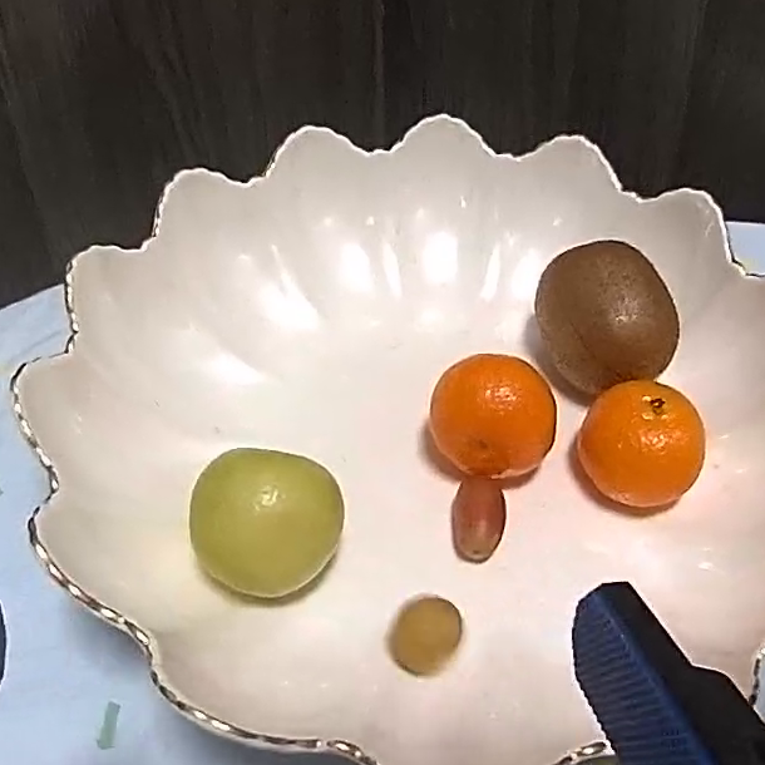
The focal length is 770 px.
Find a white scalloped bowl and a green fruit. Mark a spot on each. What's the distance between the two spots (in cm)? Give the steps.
White scalloped bowl: at (300, 310), depth ≈ 33.1 cm
Green fruit: at (266, 519), depth ≈ 22.1 cm
Difference across the image ≈ 7.1 cm
Depth difference = 33.1 − 22.1 = 11.0 cm
Straight-line distance = √(difference across the image² + depth difference²) = √(7.1² + 11.0²) = 13.1 cm
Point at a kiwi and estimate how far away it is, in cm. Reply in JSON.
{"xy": [607, 315], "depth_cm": 26.9}
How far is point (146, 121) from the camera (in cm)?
49.0
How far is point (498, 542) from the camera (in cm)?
25.0
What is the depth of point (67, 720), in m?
0.222
